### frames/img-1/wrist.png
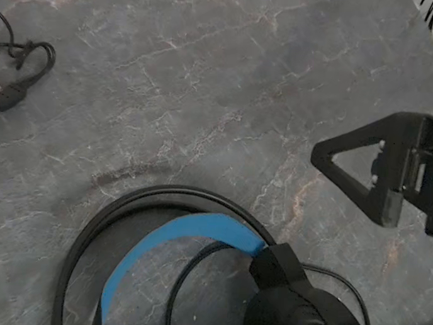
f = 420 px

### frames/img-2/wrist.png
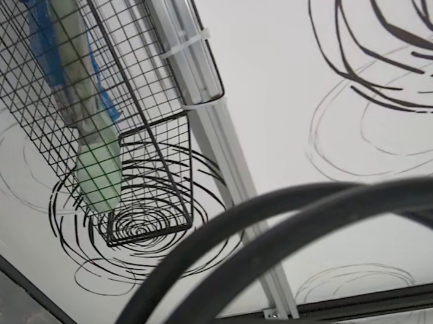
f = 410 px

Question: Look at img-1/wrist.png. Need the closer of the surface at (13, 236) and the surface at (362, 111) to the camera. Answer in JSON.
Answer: {"result": "surface at (13, 236)"}

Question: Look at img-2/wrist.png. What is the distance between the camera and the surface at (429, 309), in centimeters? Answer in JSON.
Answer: {"result_cm": 82.1}

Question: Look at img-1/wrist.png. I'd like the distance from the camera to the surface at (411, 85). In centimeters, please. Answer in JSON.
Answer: {"result_cm": 55.9}

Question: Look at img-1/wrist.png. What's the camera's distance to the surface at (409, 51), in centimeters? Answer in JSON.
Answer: {"result_cm": 58.4}

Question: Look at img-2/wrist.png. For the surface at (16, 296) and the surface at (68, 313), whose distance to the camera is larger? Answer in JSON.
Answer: {"result": "surface at (68, 313)"}

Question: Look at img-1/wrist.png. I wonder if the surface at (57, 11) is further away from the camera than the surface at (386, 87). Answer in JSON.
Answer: {"result": false}

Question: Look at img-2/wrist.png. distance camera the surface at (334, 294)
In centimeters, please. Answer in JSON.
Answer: {"result_cm": 83.2}

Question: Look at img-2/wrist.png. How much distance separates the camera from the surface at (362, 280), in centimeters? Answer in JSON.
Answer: {"result_cm": 80.9}

